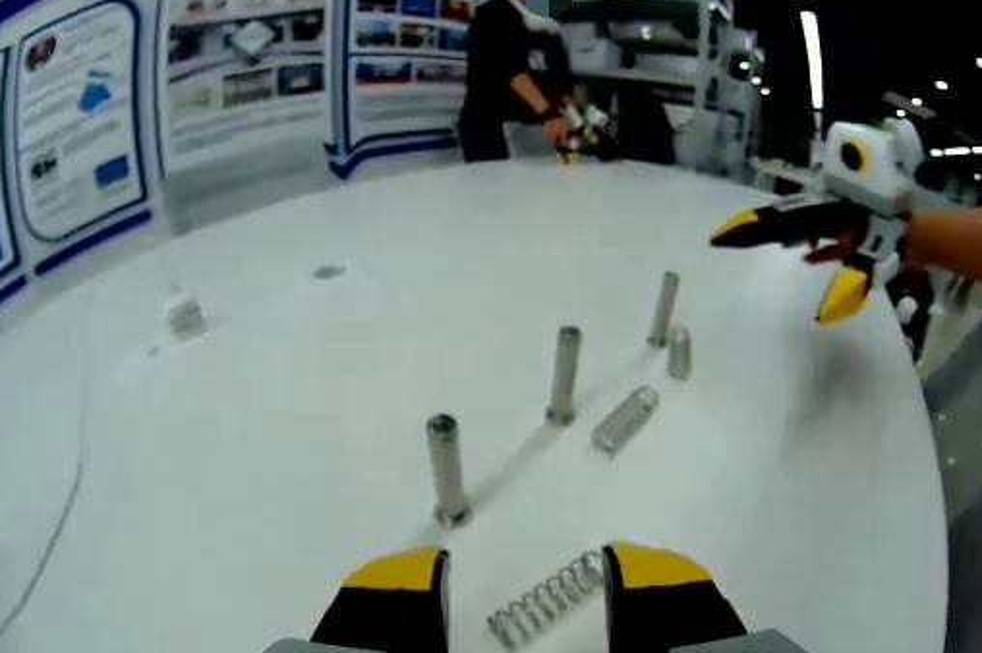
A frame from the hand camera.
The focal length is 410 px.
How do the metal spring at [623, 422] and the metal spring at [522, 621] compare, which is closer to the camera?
metal spring at [522, 621]
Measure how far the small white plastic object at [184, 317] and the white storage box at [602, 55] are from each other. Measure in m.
2.784
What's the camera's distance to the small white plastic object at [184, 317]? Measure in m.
0.278
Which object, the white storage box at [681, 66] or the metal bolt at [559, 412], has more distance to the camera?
white storage box
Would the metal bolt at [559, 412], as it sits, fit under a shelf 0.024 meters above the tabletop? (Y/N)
N
